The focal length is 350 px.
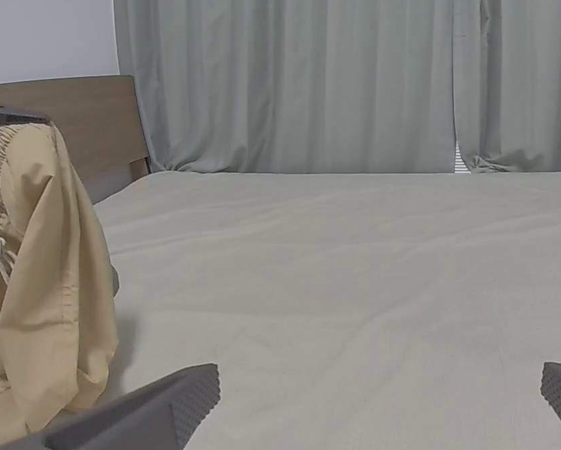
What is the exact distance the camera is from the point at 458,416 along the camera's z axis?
34.6 centimetres

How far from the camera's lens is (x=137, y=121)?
1632mm

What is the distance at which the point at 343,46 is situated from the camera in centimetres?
126.0

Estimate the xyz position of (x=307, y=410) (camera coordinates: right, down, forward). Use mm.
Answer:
(24, 230, 414)

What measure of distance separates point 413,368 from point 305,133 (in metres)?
1.20

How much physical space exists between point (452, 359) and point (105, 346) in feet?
1.52

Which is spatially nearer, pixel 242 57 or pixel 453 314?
pixel 453 314

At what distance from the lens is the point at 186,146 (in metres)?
1.65

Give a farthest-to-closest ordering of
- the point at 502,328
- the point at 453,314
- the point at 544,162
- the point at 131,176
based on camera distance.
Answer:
1. the point at 131,176
2. the point at 544,162
3. the point at 453,314
4. the point at 502,328

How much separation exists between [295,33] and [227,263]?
99.6cm

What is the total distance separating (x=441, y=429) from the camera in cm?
33.9

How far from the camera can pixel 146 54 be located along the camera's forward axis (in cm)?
153.1

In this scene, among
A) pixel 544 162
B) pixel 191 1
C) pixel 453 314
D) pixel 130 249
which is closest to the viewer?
pixel 453 314

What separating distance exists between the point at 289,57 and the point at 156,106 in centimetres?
69.8

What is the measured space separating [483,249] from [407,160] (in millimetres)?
764

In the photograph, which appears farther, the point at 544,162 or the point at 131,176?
the point at 131,176

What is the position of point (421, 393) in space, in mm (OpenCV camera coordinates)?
(165, 216, 393)

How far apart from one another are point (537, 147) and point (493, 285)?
0.97 meters

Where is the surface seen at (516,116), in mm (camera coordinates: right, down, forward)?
(913, -426, 1117)

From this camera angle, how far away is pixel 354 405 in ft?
1.32

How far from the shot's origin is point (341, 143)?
4.722ft

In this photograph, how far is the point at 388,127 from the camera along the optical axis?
1.35 metres

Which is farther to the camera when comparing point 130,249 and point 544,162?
point 544,162
